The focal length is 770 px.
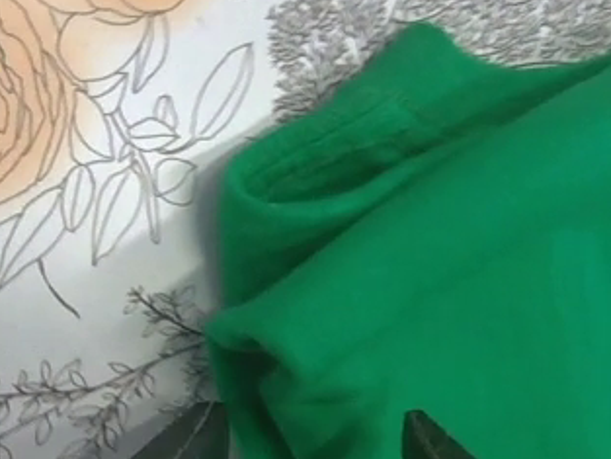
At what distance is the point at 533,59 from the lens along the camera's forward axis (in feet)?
0.680

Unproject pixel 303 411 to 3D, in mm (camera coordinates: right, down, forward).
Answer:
(0, 37, 154)

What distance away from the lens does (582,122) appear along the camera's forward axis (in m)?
0.188

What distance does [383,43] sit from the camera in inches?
6.73

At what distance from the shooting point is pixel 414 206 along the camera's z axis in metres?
0.162

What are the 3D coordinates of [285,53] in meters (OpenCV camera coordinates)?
(-0.004, -0.034, 0.155)

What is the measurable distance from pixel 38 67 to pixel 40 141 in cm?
1.1

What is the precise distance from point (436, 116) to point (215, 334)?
0.072 meters

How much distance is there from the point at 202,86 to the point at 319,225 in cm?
3.4

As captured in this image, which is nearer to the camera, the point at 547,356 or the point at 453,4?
the point at 453,4

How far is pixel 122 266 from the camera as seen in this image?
13.9 cm

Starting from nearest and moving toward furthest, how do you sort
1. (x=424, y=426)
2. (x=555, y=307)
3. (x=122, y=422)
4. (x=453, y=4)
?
(x=424, y=426) → (x=122, y=422) → (x=453, y=4) → (x=555, y=307)

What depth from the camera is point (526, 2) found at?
0.201 meters

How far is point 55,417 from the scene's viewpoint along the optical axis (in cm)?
13.5

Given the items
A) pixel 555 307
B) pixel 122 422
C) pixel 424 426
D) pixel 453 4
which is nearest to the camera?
pixel 424 426

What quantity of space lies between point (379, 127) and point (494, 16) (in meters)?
0.052

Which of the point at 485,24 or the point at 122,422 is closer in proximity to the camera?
the point at 122,422

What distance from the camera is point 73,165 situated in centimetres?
13.0

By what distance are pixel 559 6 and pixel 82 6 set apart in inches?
5.27

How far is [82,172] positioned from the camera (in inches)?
5.17

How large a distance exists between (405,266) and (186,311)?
4.6 centimetres

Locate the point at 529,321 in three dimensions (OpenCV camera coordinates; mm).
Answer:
(60, 25, 202)

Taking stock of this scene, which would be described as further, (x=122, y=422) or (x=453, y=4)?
(x=453, y=4)
